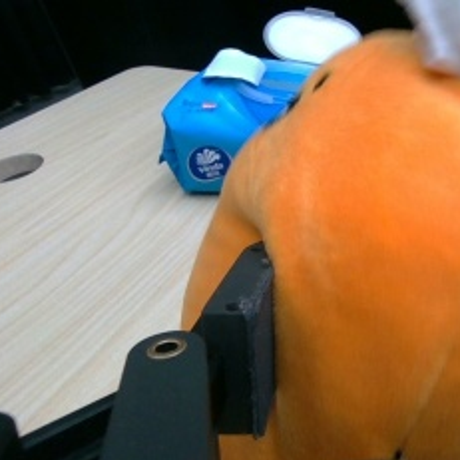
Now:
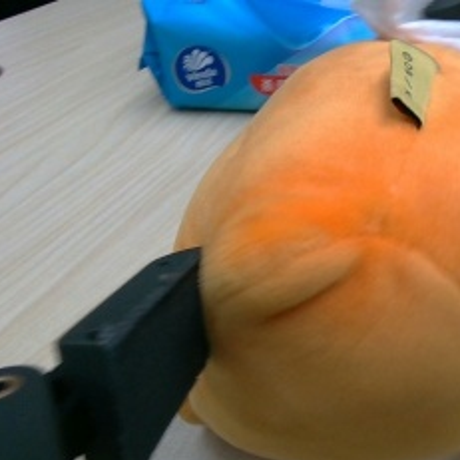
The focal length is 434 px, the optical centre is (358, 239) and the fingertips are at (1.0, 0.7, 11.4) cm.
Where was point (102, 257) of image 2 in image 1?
[130, 331]
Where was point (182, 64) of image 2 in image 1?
[195, 160]
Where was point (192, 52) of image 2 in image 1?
[203, 151]
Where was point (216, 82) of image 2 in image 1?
[222, 173]
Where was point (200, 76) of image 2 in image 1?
[209, 169]
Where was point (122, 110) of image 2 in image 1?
[143, 195]
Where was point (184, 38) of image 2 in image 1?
[196, 140]
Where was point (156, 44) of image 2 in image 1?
[173, 144]
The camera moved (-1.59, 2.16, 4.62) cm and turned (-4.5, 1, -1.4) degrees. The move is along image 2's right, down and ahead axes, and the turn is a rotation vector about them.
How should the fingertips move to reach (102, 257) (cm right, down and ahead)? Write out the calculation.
In image 1: (130, 331)
Lens distortion: small
Corrected for the turn = (130, 331) rotated by (4.5, -1, 1.4) degrees = (122, 291)
Disparity in y = 291 - 257 = 34 px
Pixels from centre = 291 - 239 = 52 px
Depth = (focal length * move down - pixels from centre * move ahead) / disparity = (434 * 2.16 - 52 * 4.62) / 34 = (937.44 - 240.24) / 34 = 697.2 / 34 = 20.5 cm
Right of the camera = (x - centre x) * depth / focal length = (102 - 358) * 20.5 / 434 = -12.1 cm
Down from the camera = (y - centre y) * depth / focal length = (257 - 239) * 20.5 / 434 = 0.9 cm
From the fingertips = (right, down, depth) - fingertips = (-12.1, 0.9, 20.5) - (1.0, 0.7, 11.4) = (-13.1, 0.2, 9.1) cm
If I closed now, would that point be between the fingertips? no
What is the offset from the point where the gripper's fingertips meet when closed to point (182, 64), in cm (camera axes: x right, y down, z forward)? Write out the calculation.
In image 1: (195, 160)
Lens distortion: small
Corrected for the turn = (195, 160) rotated by (4.5, -1, 1.4) degrees = (186, 119)
Disparity in y = 119 - 64 = 55 px
Pixels from centre = 119 - 239 = -120 px
Depth = (focal length * move down - pixels from centre * move ahead) / disparity = (434 * 2.16 - (-120) * 4.62) / 55 = (937.44 - (-554.4)) / 55 = 1491.84 / 55 = 27.1 cm
Right of the camera = (x - centre x) * depth / focal length = (182 - 358) * 27.1 / 434 = -11.0 cm
Down from the camera = (y - centre y) * depth / focal length = (64 - 239) * 27.1 / 434 = -10.9 cm
From the fingertips = (right, down, depth) - fingertips = (-11.0, -10.9, 27.1) - (1.0, 0.7, 11.4) = (-12.0, -11.6, 15.7) cm
If I closed now, would that point be between the fingertips? no
